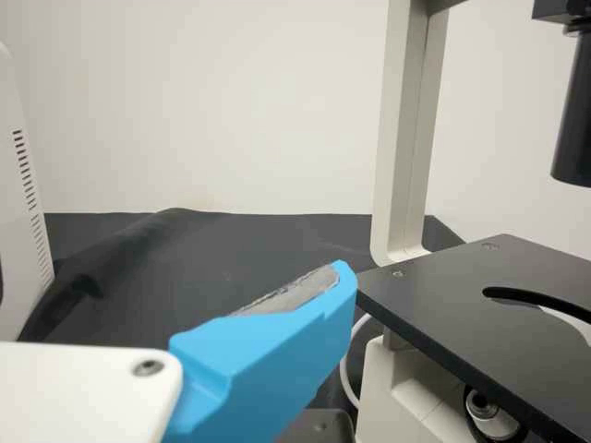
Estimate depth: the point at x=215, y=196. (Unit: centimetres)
Seen from the camera, the point at x=215, y=196 lies at a depth of 114.7 centimetres.
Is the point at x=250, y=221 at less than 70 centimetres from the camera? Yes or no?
no
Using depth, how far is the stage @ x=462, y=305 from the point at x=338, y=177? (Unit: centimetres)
The real-world distance between the stage @ x=462, y=305 and the point at x=338, y=177 is approximately 84.7 centimetres.
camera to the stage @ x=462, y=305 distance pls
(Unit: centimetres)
From where the picture was taken, the stage @ x=462, y=305 is about 28.2 centimetres away.
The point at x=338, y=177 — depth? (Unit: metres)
In camera coordinates, the point at x=338, y=177 has a depth of 1.110 metres.
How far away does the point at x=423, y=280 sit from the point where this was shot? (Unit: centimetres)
The camera is separated from the point at x=423, y=280 by 32.3 centimetres.
